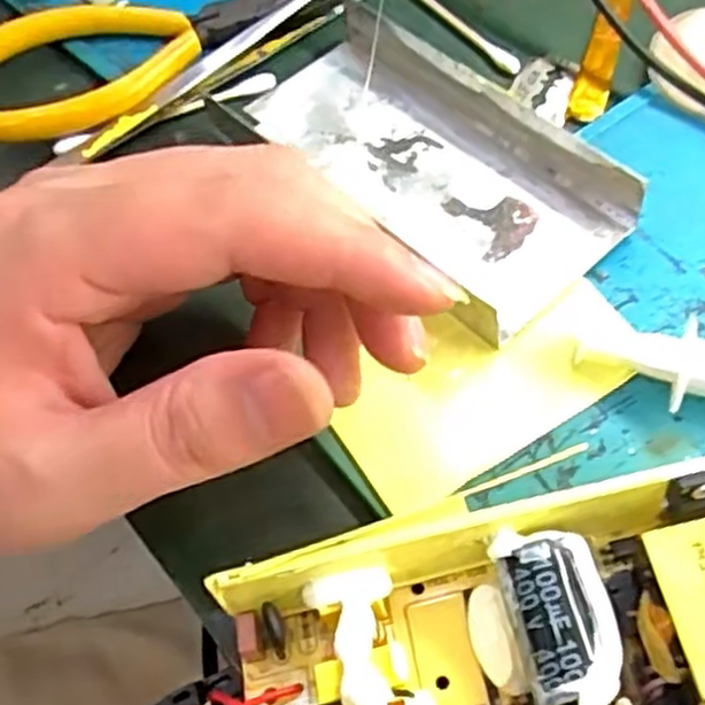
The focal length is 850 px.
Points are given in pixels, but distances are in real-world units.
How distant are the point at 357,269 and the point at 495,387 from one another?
0.230 feet

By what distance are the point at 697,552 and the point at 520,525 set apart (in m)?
0.036

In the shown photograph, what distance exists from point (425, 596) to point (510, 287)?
0.287 feet

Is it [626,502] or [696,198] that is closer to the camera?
[626,502]

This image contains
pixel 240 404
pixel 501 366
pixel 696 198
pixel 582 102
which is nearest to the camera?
pixel 240 404

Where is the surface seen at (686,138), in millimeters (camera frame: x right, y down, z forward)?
(103, -66, 253)

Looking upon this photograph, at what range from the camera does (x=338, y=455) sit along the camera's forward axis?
0.209 metres

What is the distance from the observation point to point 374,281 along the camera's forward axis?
0.164 meters

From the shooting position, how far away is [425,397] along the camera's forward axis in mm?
218

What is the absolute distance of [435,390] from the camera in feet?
0.716

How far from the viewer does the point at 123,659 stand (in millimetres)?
394

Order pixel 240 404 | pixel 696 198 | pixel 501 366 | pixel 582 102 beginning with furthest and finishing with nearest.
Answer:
pixel 582 102, pixel 696 198, pixel 501 366, pixel 240 404

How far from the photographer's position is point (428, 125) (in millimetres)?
267

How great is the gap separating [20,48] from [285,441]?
19.8 centimetres

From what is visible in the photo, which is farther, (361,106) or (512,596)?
(361,106)

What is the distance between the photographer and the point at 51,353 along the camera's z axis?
17.2 cm

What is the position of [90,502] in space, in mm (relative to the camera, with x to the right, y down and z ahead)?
(-50, 29, 171)

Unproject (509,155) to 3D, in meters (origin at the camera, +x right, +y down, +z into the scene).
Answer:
(0.048, -0.060, 0.257)

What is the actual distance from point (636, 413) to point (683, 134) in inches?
3.88

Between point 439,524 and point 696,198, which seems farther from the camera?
point 696,198

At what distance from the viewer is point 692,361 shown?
202 millimetres

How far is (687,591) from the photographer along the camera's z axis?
0.527 feet
